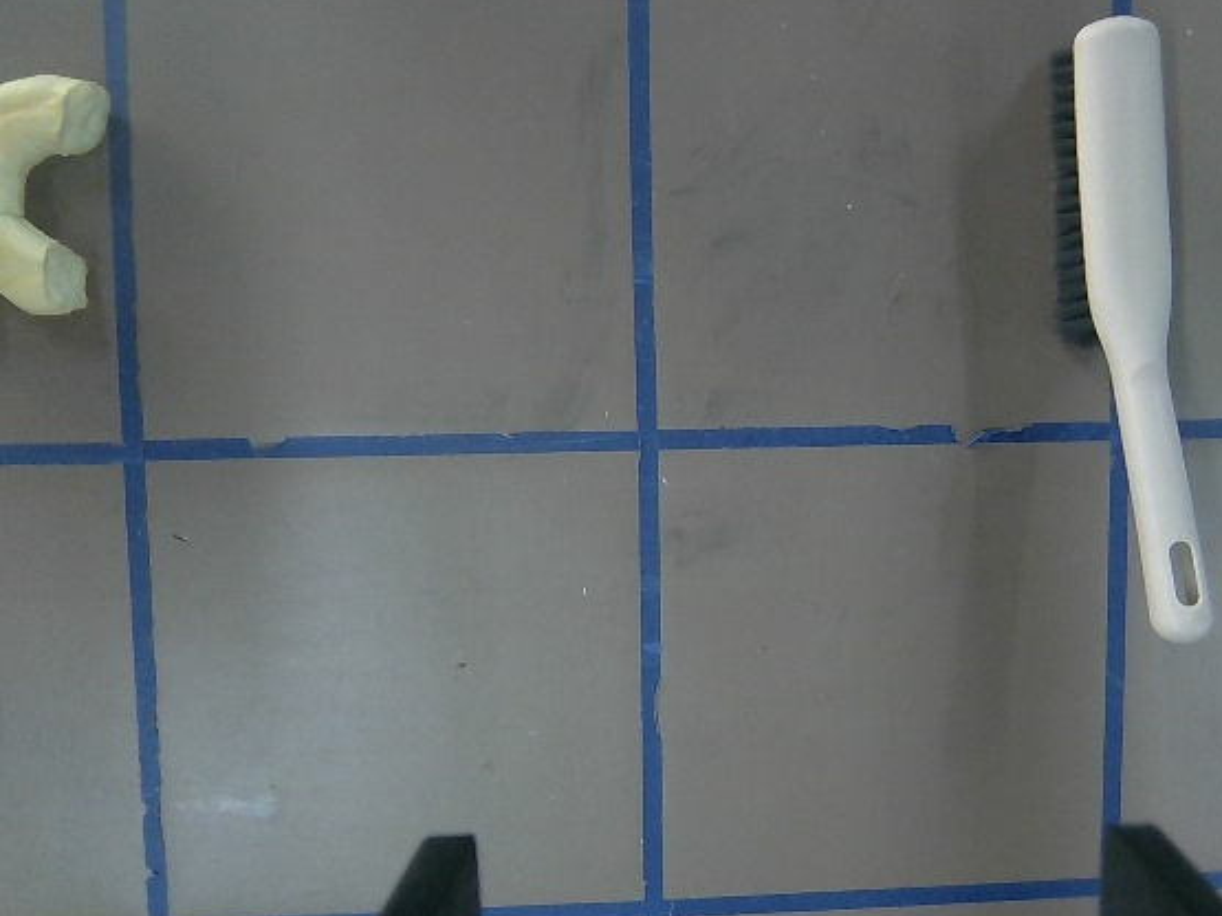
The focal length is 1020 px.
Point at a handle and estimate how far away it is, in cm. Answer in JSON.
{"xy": [1172, 558], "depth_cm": 45.9}
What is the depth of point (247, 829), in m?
0.50
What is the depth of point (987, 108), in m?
0.49
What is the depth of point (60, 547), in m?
0.48
